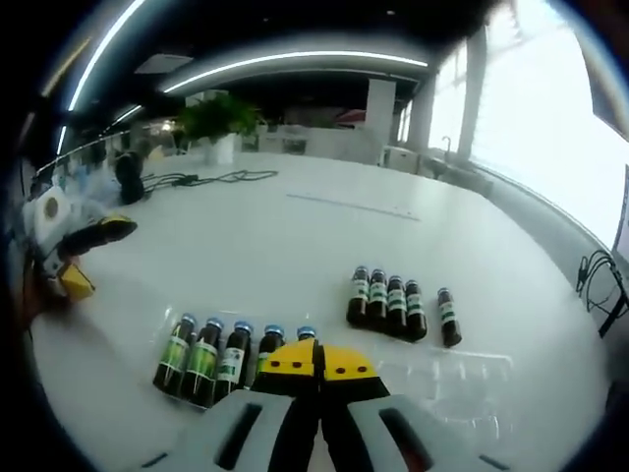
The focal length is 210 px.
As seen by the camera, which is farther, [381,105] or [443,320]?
[381,105]

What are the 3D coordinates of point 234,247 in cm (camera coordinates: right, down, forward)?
(-12.0, 0.7, 26.0)

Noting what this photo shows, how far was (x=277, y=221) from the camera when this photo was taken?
33.4 centimetres

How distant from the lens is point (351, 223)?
1.152 ft

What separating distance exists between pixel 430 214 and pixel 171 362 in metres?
0.51

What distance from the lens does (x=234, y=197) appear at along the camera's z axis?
425 millimetres

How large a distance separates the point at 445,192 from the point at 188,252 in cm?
80.6

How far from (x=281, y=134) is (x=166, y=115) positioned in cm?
370.2

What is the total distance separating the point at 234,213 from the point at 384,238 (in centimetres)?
26.3

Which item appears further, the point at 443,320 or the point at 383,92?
the point at 383,92

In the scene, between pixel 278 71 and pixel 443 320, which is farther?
pixel 278 71

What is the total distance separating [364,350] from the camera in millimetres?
148

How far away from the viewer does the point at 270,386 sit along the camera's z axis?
2.37 inches

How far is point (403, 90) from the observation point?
390.2cm

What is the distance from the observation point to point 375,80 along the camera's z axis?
371.5 centimetres

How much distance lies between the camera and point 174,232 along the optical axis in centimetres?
27.7

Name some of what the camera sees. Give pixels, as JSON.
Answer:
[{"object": "clear tray", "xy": [461, 379]}]

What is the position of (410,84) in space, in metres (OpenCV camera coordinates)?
(2.022, -3.736, 3.541)
